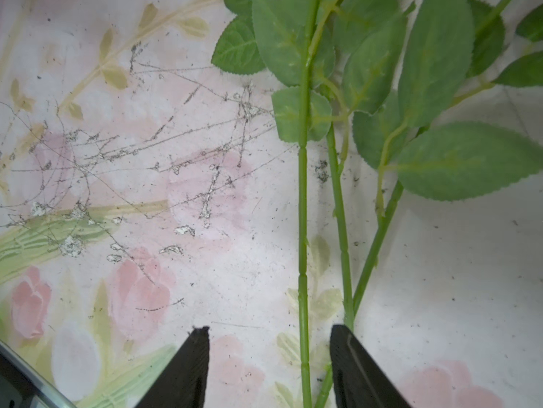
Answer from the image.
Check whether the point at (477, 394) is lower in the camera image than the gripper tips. yes
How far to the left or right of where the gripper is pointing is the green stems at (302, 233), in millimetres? 22 mm right
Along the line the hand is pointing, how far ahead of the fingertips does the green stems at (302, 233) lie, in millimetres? 75 mm
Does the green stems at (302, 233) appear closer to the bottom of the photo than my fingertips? no
